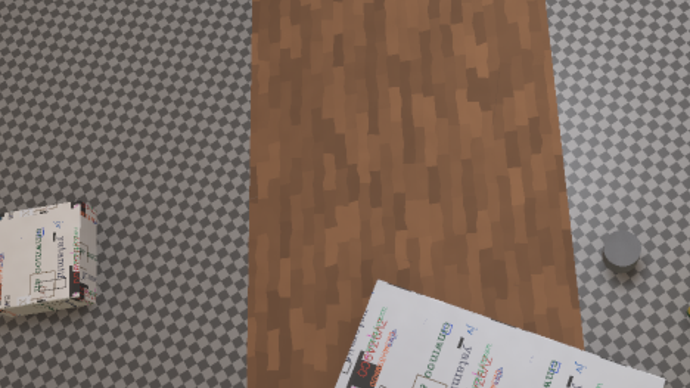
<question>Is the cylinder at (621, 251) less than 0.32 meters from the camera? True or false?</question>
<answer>false</answer>
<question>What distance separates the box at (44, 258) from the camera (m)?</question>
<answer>0.769</answer>
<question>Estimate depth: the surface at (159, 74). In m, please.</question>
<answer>0.838</answer>
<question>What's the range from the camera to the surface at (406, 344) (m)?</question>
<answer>0.689</answer>
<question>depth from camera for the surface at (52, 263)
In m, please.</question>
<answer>0.766</answer>
